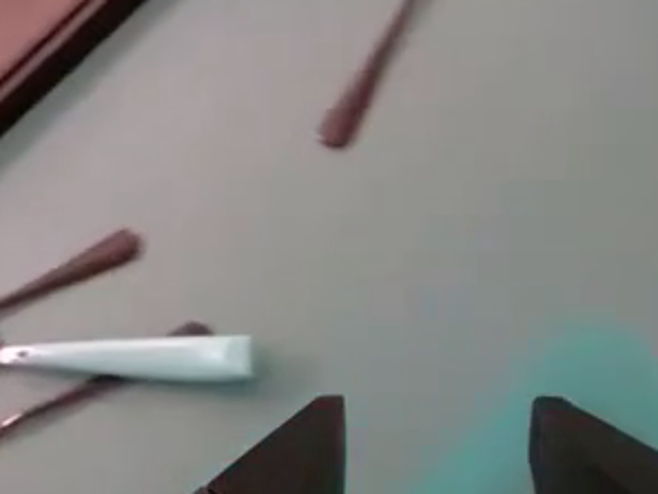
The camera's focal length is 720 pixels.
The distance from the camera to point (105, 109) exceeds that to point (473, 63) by 2.1 inches.
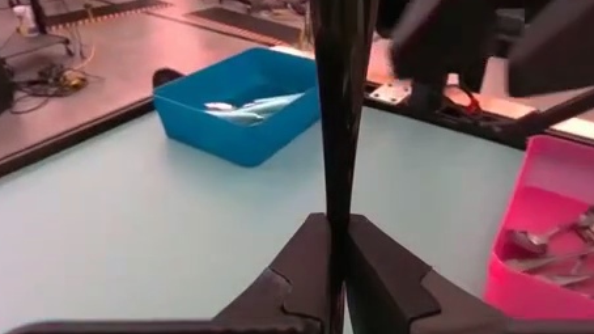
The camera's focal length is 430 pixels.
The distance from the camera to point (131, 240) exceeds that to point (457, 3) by 11.8 inches.
